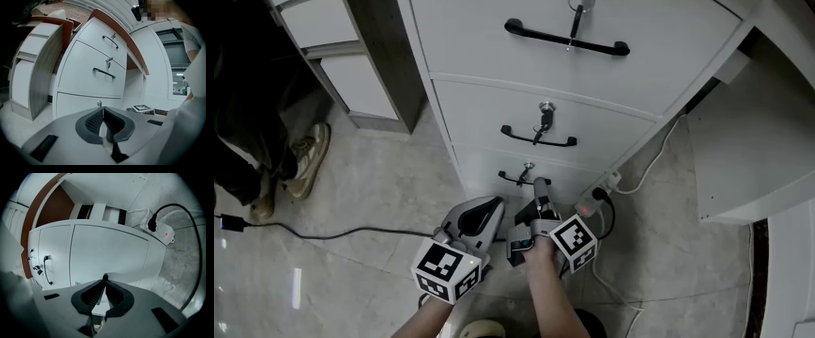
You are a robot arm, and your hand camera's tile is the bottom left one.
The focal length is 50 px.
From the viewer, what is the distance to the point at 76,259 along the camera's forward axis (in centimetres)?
9.9

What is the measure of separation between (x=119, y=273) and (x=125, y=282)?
3.3cm

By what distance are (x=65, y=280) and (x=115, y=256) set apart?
0.489ft

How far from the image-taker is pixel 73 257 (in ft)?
0.324

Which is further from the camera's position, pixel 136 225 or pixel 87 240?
pixel 136 225

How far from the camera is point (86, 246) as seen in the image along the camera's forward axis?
9.4cm

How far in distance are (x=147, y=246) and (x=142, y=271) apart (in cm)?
6.0

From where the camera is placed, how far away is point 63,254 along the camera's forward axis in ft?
0.324

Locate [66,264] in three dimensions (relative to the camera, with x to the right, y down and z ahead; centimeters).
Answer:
(-9.2, 2.2, 10.2)

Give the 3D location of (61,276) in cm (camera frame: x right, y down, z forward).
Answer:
(-12.0, 5.9, 10.8)

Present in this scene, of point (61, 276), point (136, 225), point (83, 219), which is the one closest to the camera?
point (83, 219)

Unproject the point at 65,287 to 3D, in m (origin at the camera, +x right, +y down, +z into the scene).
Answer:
(-0.119, 0.098, 0.113)

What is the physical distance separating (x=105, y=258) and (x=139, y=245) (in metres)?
0.079

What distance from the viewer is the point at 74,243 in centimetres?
9.4

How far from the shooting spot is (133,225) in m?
0.334

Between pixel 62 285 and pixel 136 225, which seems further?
pixel 136 225

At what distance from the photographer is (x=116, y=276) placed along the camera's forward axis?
3.95 inches

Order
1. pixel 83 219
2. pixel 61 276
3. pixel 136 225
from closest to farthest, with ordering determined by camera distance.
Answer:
pixel 83 219 → pixel 61 276 → pixel 136 225

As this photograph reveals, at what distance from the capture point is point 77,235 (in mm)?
92

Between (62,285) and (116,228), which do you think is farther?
(62,285)

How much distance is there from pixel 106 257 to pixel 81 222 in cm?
9.1

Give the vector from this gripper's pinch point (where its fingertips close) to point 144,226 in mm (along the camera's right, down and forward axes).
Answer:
(186, -179, 46)

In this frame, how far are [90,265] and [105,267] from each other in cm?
3.3

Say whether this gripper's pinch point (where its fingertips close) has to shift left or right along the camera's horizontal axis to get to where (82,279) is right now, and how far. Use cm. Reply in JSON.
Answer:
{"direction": "left", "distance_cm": 4.3}

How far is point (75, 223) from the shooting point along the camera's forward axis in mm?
88

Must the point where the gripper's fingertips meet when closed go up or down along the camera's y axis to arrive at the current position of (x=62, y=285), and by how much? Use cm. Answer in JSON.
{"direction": "down", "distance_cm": 4.5}

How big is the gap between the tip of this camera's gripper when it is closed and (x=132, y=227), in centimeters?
46.0
